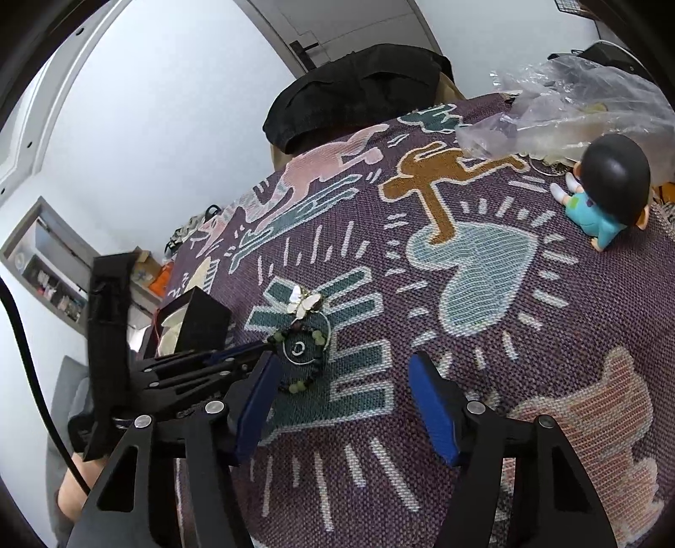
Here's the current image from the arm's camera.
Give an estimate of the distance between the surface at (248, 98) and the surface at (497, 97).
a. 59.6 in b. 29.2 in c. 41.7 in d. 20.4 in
a
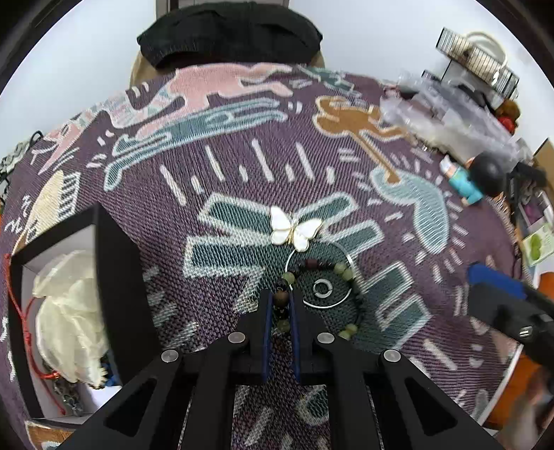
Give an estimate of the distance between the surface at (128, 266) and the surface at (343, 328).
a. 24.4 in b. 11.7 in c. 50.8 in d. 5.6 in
d
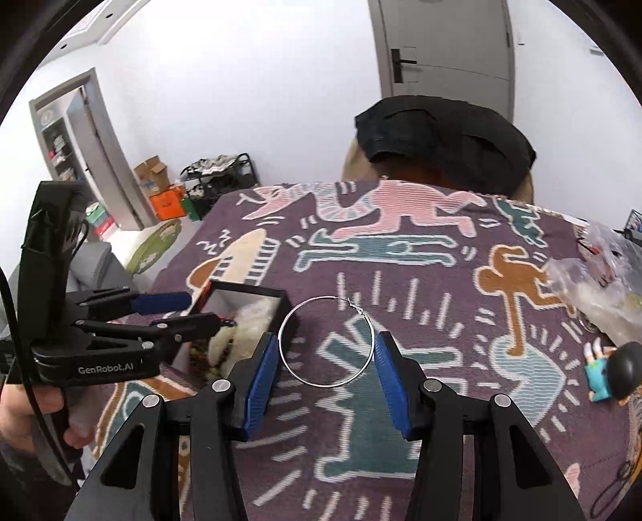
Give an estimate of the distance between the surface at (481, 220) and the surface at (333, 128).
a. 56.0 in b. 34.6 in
a
